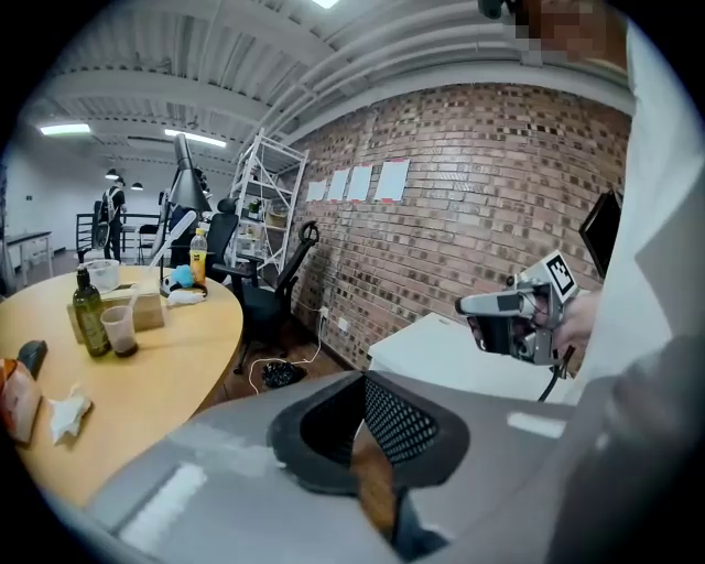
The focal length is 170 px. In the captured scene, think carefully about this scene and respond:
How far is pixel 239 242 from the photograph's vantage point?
1.616 meters

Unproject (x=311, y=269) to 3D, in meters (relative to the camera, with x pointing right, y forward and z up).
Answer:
(-0.455, 1.606, 0.181)

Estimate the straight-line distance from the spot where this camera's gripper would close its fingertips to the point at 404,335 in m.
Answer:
0.459

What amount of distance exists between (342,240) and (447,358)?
114.7 centimetres

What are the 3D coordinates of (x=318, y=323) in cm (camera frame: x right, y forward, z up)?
(-36.2, 153.1, -33.7)

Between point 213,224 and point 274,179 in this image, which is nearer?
point 213,224

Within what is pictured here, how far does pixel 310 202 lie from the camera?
163.6cm

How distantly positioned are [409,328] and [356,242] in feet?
2.738

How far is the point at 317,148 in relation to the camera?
1.593 meters

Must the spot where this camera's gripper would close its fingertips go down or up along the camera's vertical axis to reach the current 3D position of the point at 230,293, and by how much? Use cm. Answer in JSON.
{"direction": "up", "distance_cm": 3.2}

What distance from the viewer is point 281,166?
1.924 meters

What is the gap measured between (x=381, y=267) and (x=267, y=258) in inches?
56.94

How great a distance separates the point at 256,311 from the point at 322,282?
0.641 meters

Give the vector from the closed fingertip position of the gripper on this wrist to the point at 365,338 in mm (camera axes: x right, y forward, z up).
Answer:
(49, 1081, -321)

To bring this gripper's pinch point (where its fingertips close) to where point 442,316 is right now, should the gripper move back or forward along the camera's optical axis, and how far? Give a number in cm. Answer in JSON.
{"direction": "forward", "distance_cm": 74.3}

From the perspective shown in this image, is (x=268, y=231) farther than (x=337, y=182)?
Yes

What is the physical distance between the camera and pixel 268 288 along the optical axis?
2169 millimetres

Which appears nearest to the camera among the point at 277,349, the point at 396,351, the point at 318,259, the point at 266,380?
the point at 396,351

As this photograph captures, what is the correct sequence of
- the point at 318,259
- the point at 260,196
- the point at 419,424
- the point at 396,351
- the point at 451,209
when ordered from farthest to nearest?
the point at 260,196 > the point at 318,259 > the point at 451,209 > the point at 396,351 > the point at 419,424

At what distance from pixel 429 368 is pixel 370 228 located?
0.999 meters

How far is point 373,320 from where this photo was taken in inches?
45.02

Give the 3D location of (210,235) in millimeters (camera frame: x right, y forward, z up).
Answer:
(-1498, 1343, 539)

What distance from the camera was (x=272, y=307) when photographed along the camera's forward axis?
41.83 inches

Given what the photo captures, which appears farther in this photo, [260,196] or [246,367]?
[260,196]

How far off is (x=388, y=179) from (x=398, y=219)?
33.4 centimetres

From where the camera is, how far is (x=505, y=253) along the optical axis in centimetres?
64.3

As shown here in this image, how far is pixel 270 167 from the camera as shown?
196.1 centimetres
